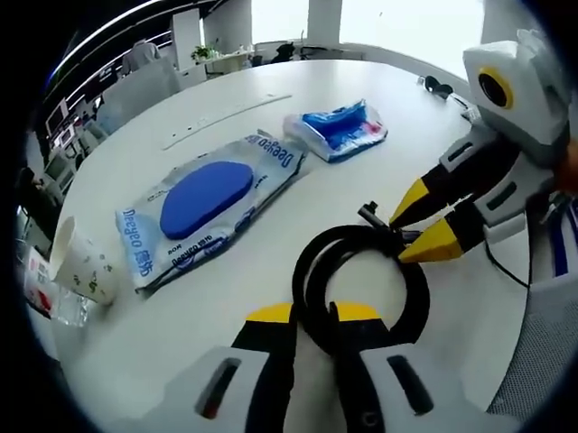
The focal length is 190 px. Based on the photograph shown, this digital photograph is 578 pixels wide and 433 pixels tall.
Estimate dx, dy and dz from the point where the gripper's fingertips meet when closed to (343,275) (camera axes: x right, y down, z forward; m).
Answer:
(0.031, -0.010, 0.015)

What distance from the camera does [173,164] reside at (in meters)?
0.22

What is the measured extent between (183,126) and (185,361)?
40.0 centimetres

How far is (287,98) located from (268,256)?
35.9 centimetres

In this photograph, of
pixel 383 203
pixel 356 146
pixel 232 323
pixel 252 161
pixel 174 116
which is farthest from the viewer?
pixel 174 116

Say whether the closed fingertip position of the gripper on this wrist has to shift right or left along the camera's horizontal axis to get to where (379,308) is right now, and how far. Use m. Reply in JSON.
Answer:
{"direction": "right", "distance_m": 0.056}

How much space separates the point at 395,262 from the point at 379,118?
0.23m

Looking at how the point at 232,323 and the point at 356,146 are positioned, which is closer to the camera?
the point at 232,323

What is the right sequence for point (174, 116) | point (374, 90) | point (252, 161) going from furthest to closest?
point (374, 90)
point (174, 116)
point (252, 161)

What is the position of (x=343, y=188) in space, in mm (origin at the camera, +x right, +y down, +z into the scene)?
(38, -34, 192)

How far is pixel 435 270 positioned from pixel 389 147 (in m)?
0.18

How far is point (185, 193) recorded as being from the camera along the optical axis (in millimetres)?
169

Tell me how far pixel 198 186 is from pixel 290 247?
0.12 meters

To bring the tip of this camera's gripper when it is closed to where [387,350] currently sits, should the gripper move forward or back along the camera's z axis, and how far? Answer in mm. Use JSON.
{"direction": "back", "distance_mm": 68}

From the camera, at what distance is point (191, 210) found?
0.516 ft

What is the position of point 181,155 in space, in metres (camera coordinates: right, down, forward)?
(-0.193, -0.103, 0.234)

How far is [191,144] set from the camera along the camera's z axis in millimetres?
250

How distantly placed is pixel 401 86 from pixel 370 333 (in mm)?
847

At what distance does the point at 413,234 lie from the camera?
0.14m

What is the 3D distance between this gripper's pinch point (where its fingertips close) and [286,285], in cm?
1.6

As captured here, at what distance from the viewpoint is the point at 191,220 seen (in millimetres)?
151

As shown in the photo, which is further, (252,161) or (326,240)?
(252,161)

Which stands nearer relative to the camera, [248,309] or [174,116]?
[248,309]

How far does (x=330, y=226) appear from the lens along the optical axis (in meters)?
0.17

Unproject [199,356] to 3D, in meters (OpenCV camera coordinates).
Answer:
(-0.079, 0.098, 0.097)

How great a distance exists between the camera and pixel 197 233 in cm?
15.1

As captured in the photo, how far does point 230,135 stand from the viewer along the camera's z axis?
25.7 centimetres
